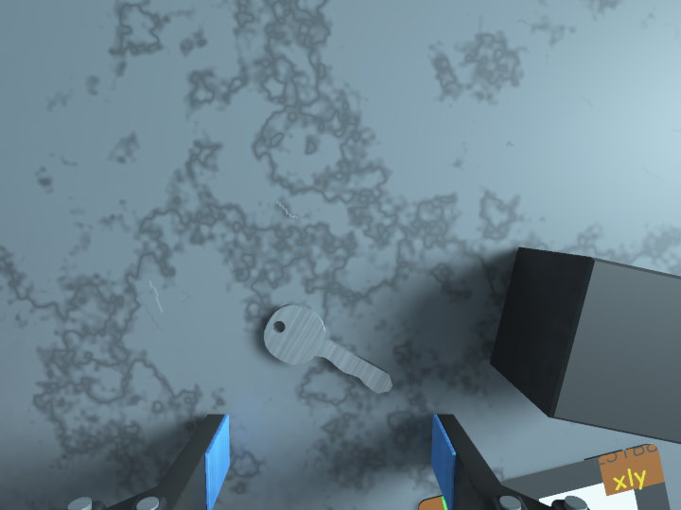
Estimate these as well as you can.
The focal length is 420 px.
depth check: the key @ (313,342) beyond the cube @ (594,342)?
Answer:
Yes
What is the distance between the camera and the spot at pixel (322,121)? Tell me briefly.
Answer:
Somewhere near 5.3 inches.
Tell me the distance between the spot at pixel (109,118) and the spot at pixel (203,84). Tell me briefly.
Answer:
1.3 inches
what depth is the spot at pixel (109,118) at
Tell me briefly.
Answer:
Close to 5.3 inches.
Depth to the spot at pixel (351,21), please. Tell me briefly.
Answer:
Roughly 5.2 inches from the viewpoint.
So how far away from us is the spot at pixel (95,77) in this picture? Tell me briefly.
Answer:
5.2 inches or so.
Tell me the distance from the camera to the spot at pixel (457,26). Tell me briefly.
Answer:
I'd estimate 5.3 inches.
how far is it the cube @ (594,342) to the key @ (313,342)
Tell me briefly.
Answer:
Just about 3.1 inches.
